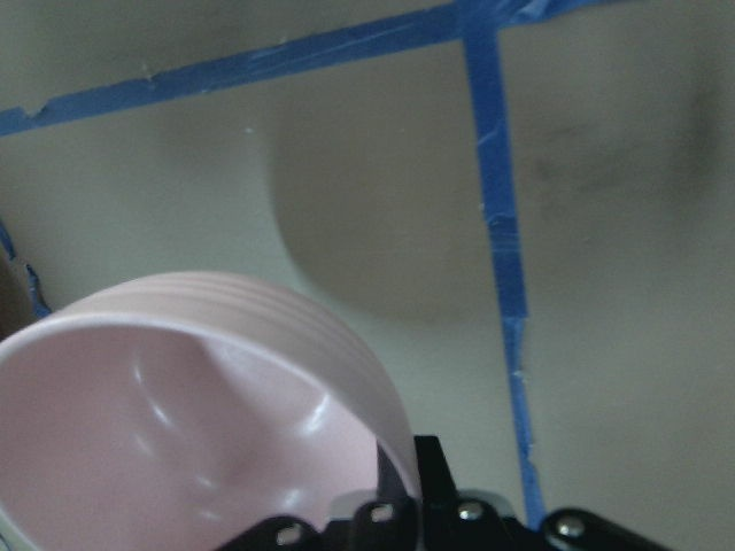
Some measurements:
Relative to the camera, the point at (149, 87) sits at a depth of 192 millimetres.
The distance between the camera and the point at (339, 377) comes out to 119 millimetres.
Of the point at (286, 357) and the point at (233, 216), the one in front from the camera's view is the point at (286, 357).
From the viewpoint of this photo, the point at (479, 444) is 224 millimetres away.
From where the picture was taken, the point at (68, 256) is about 252 millimetres away.
